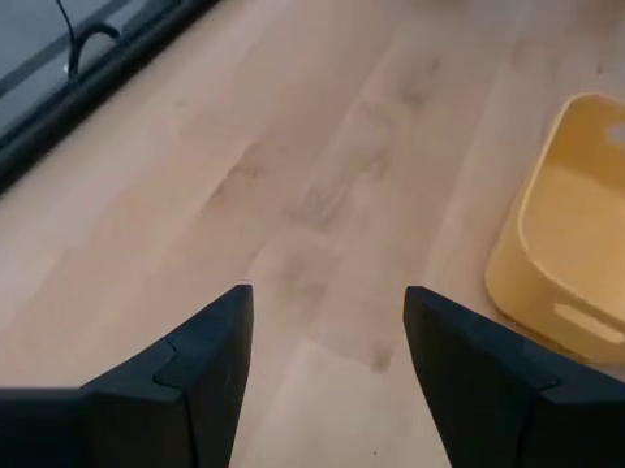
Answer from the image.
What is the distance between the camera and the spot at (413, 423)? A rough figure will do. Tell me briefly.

Somewhere near 212 mm.

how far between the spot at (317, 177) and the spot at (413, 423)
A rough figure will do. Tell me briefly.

My estimate is 161 mm.

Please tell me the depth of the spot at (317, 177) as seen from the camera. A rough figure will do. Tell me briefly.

Looks like 288 mm.

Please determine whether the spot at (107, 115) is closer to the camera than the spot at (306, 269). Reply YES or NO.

NO

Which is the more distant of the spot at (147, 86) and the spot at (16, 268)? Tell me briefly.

The spot at (147, 86) is the farther one.

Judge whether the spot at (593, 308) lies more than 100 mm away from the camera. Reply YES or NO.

YES

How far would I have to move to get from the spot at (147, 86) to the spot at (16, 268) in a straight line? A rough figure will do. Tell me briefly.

That's roughly 163 mm.

